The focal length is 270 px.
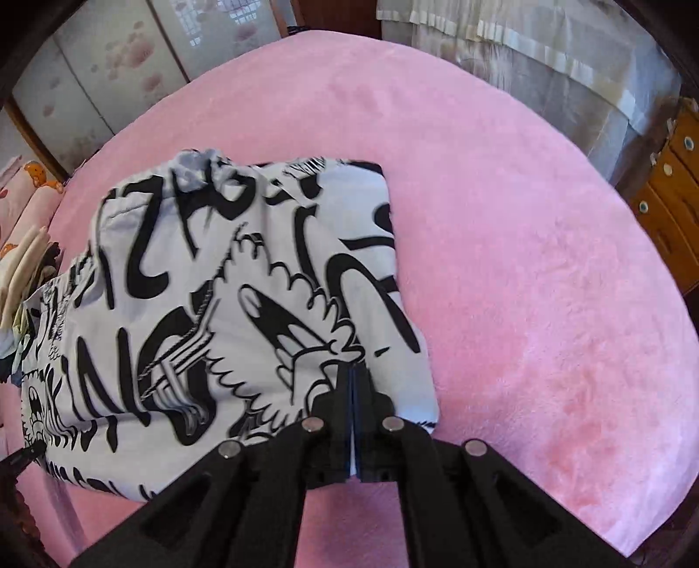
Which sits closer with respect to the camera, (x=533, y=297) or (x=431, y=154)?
(x=533, y=297)

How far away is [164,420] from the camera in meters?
0.135

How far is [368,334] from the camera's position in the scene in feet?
0.434

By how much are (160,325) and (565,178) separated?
0.372 m

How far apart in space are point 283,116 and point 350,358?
342mm

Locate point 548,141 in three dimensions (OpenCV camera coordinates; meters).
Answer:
(0.227, -0.184, 0.202)

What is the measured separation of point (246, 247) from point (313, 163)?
8.6 centimetres

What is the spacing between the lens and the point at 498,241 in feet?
0.533

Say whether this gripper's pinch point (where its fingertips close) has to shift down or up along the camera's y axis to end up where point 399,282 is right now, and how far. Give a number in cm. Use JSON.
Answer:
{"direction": "up", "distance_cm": 4.9}

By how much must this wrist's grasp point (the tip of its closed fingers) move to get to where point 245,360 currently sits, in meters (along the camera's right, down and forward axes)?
(-0.061, -0.003, 0.015)

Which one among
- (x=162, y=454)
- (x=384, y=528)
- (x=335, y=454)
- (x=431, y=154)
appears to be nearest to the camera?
(x=335, y=454)

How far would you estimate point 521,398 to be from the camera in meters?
0.123

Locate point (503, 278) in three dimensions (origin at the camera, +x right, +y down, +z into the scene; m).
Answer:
(0.098, -0.015, 0.152)

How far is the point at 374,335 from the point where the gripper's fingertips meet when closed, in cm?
2.3

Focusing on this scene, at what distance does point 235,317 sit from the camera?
0.501 ft

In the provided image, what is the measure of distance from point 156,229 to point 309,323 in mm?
157

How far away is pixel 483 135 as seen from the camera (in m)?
0.215

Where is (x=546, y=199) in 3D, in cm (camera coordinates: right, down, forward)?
(16.6, -8.7, 17.1)

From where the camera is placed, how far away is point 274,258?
0.522 feet

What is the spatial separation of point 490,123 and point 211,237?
306 millimetres

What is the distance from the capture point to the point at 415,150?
0.215 metres

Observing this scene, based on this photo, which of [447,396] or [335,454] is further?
[447,396]

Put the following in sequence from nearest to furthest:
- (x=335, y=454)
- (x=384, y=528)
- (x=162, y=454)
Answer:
(x=335, y=454), (x=384, y=528), (x=162, y=454)

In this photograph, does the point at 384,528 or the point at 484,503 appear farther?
the point at 384,528

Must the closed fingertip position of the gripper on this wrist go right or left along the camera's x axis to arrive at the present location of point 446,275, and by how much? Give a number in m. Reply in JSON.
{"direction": "right", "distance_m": 0.058}

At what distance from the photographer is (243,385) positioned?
139mm

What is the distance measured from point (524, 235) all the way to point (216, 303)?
217mm
